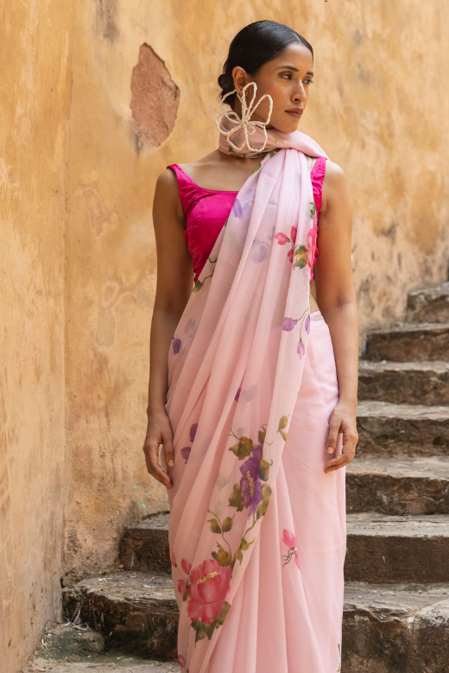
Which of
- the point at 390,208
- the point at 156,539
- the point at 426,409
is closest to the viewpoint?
the point at 156,539

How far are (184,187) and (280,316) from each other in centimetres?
40

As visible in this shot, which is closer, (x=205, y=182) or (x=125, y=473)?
(x=205, y=182)

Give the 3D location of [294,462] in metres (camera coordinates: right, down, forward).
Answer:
(0.14, 0.26, 2.52)

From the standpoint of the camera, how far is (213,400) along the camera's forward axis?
98.8 inches

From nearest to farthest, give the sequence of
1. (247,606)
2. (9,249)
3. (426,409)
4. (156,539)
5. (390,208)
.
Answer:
(247,606) < (9,249) < (156,539) < (426,409) < (390,208)

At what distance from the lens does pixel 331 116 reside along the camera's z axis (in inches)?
207

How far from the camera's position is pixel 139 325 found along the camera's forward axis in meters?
3.96

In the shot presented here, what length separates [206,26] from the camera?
4.35 m

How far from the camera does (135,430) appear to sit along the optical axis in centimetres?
393

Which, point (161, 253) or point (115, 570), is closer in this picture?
point (161, 253)

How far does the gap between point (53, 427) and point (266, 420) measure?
1.16m

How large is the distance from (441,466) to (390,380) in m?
0.84

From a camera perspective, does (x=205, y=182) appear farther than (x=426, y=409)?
No

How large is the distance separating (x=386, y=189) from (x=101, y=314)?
2.33 metres

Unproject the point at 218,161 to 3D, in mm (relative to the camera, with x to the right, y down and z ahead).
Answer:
(-13, -401, 2747)

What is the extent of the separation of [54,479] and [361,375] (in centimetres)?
172

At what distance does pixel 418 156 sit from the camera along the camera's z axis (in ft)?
19.8

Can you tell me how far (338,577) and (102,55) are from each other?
6.43ft

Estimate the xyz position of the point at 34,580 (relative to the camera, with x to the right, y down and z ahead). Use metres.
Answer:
(-0.52, 0.66, 3.31)

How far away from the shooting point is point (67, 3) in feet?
11.5

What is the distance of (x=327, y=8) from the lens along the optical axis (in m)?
5.25

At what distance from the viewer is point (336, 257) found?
2.67 m
